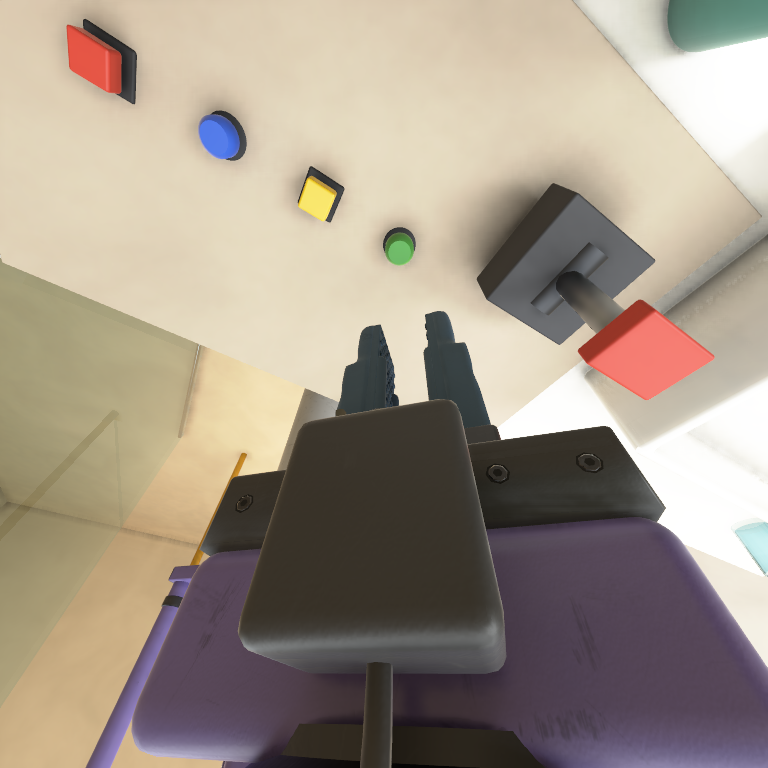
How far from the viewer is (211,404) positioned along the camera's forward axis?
1.663 m

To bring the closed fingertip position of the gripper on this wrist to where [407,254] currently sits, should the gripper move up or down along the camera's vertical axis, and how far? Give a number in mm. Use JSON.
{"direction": "up", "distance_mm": 95}

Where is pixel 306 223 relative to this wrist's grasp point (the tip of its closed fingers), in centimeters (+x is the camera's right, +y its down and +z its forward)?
(-8.3, -12.6, 12.7)

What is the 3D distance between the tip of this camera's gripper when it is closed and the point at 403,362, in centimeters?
22.7

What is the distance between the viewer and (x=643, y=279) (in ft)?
1.008

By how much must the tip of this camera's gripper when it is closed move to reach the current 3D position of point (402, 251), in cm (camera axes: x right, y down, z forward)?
(0.4, -9.7, 11.9)

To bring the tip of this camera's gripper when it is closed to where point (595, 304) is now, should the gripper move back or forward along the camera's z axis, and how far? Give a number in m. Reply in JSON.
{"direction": "forward", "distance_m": 0.046}

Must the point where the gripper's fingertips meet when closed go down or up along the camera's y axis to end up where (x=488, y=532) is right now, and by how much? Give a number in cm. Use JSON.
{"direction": "down", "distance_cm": 4.9}

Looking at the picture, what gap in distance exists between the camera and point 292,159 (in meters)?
0.252

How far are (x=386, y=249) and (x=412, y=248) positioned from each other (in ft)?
0.076

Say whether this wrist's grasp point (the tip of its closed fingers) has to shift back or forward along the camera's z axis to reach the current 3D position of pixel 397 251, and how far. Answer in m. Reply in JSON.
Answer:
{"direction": "forward", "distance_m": 0.119}

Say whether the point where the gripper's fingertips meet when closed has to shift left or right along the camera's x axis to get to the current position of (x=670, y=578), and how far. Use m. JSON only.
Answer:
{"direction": "right", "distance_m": 0.030}

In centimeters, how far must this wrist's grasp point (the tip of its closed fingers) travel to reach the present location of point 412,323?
19.7

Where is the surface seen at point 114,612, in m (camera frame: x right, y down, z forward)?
(-2.045, 1.734, 2.350)

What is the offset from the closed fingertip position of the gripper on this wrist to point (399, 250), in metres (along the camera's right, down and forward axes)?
(0.001, -0.098, 0.119)

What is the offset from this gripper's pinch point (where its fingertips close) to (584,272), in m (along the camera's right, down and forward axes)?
(0.142, -0.065, 0.081)

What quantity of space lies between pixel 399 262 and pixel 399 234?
23mm

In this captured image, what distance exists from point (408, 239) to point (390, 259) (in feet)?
0.075

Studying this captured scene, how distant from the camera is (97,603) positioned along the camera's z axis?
2336 mm

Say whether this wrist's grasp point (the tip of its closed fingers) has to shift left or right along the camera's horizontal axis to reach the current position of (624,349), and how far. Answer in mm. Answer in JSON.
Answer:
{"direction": "right", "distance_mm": 113}
